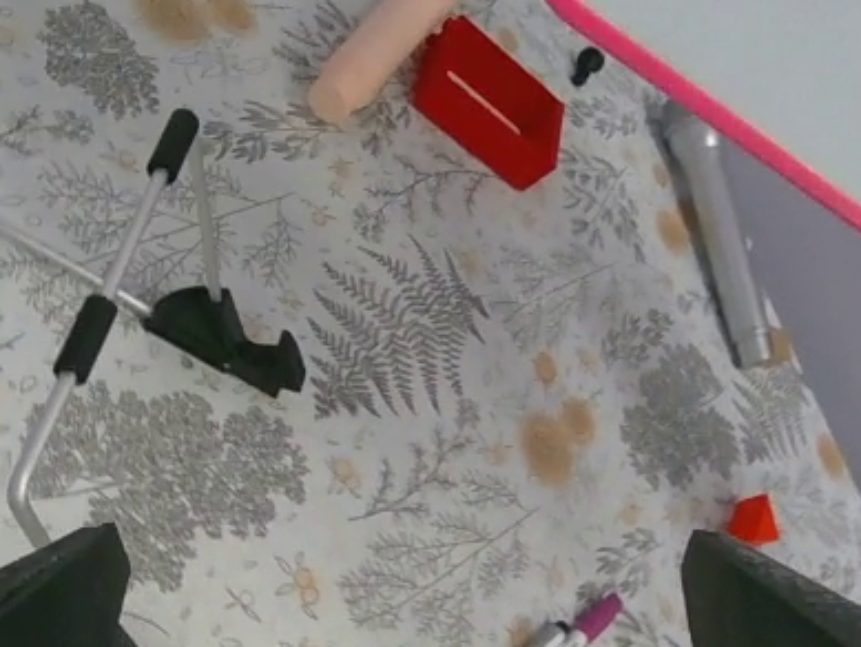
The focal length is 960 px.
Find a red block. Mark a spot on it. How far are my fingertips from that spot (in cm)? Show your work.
Where the fingertips would meet: pixel (397, 551), depth ≈ 14.9 cm
Red block: pixel (481, 98), depth ≈ 63.7 cm
Ahead = object depth - fingertip depth = 63.7 - 14.9 = 48.8 cm
Right of the fingertips ≈ 4.9 cm
Down from the fingertips ≈ -24.1 cm
Total distance = √(ahead² + right² + down²) = √(48.8² + 4.9² + (-24.1)²) = 54.6 cm
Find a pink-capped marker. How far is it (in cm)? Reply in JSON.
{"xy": [592, 621], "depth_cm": 53.5}
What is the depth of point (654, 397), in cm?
66.2
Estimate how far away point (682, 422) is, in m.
0.68
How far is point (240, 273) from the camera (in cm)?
46.2
